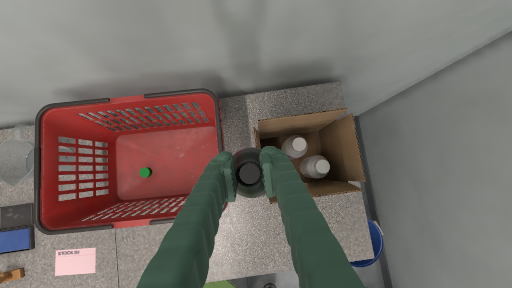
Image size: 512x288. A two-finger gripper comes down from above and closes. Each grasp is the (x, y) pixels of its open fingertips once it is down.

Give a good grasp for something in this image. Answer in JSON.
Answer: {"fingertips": [[147, 163], [147, 180]]}

